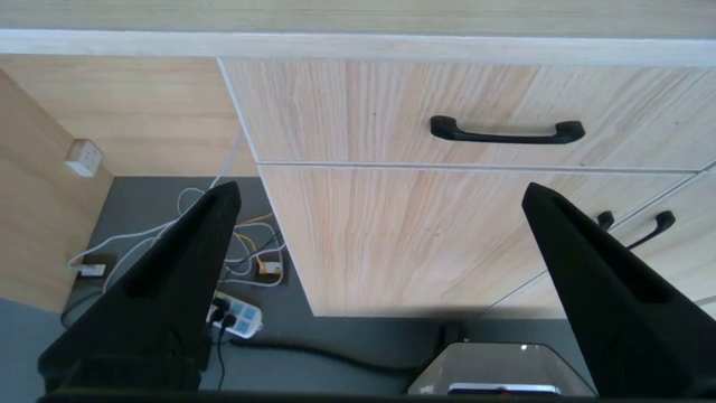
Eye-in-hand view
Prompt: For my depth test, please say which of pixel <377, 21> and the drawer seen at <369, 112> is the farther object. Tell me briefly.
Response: The drawer seen at <369, 112> sits farther back.

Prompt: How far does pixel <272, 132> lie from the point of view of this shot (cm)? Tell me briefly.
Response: Maybe 32.0 cm.

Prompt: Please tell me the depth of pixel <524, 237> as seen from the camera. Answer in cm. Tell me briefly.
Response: Depth: 52.9 cm.

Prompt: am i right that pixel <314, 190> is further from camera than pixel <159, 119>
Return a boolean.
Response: False

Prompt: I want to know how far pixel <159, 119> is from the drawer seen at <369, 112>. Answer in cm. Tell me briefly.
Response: approx 85.4 cm

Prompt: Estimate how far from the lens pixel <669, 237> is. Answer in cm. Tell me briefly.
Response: Around 53.3 cm.

